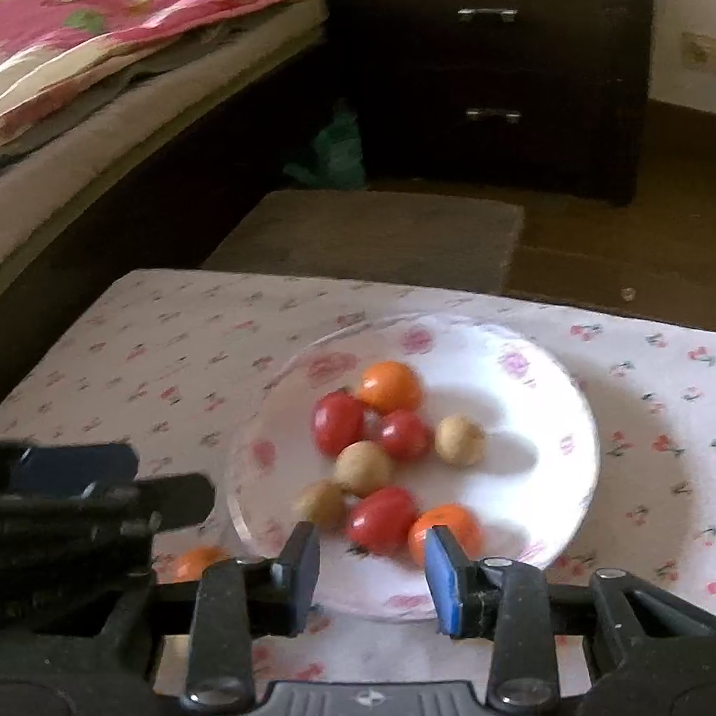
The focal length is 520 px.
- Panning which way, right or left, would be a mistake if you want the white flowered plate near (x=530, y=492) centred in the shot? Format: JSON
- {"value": "left"}
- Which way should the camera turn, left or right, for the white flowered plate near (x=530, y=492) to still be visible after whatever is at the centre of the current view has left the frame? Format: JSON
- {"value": "right"}
